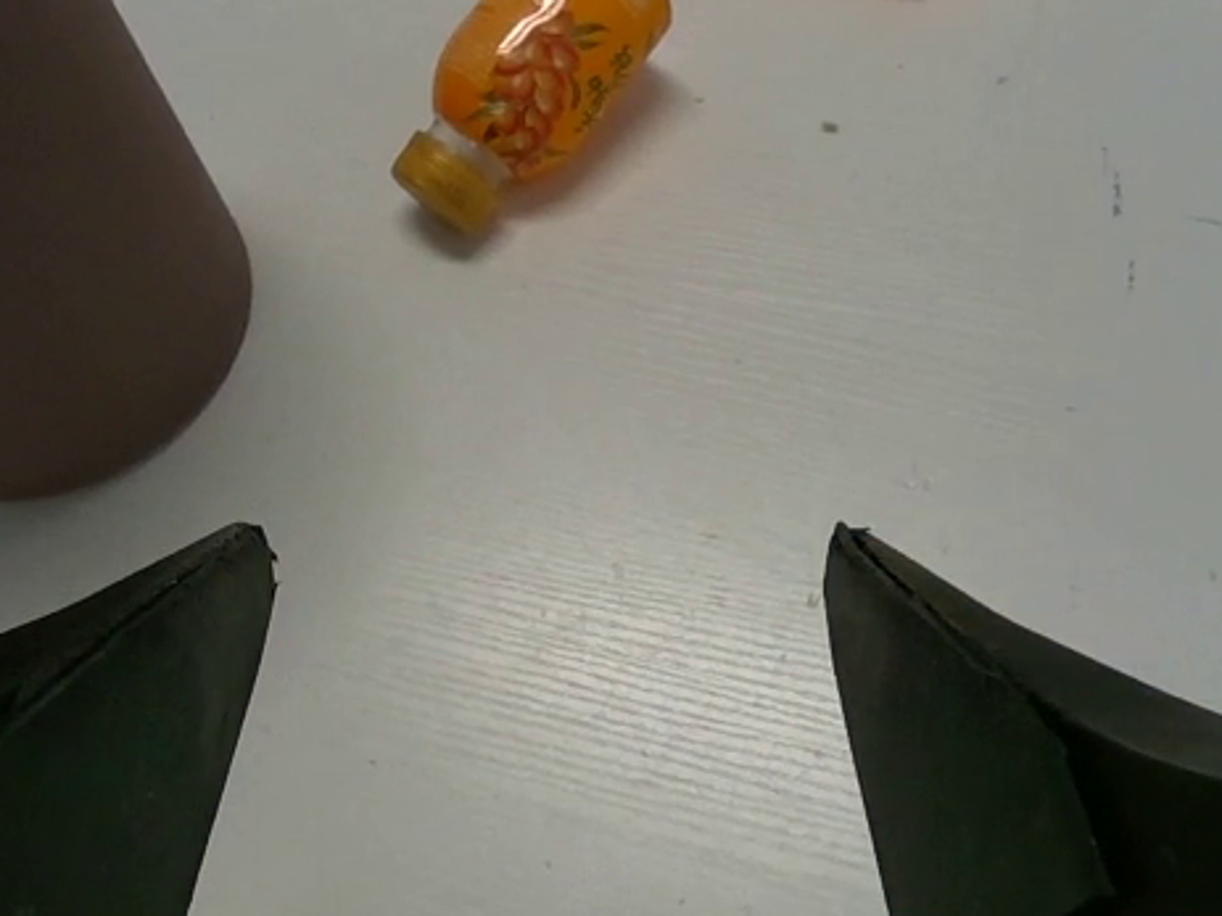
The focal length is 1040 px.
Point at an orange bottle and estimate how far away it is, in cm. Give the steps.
Location: (568, 25)
Edges: (461, 24), (593, 129)
Span in pixels = √((593 − 461)² + (129 − 24)²) = 169 px
Actual span ≈ 6.2 cm
Distance = focal length × actual span / span in pixels = 1040 × 6.2 / 169 = 38.2 cm
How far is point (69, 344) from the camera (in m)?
0.323
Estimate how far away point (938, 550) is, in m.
0.338
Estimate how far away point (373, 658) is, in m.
0.342
